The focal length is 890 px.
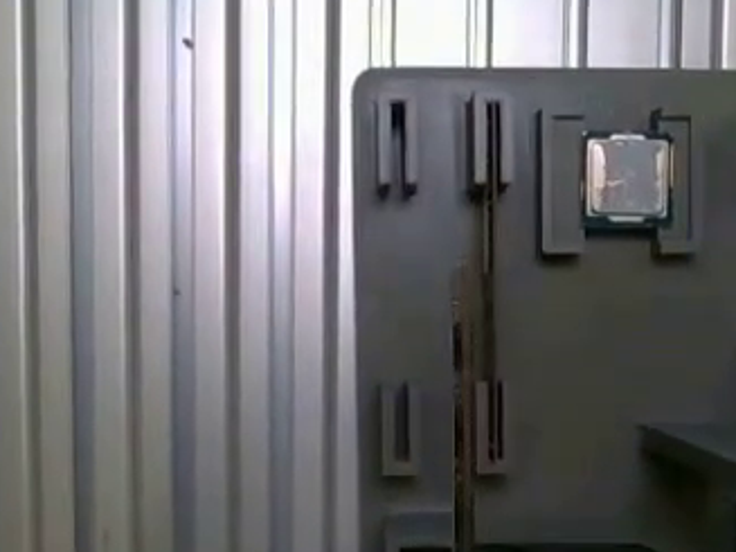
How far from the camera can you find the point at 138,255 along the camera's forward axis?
35.8 centimetres

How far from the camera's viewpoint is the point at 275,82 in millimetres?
363

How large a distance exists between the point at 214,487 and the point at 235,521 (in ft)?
0.05

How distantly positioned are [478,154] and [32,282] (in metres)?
0.18

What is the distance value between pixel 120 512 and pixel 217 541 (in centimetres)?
4.1

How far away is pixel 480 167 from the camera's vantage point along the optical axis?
0.34m

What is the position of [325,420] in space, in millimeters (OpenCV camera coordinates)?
(-17, 58, 356)

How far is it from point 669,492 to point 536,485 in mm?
55

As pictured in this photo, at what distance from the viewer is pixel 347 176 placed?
1.186 feet

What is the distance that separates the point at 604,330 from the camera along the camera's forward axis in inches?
13.97

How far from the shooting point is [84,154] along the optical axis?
14.15 inches

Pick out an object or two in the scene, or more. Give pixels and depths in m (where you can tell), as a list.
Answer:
- grey holder tray [577, 343]: 0.354 m
- ram [469, 390]
- silver processor chip [624, 179]: 0.346 m

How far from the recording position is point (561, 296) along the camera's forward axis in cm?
35.5

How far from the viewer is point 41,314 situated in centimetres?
35.6

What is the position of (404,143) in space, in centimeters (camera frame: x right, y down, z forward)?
(1.4, -5.0, 35.0)
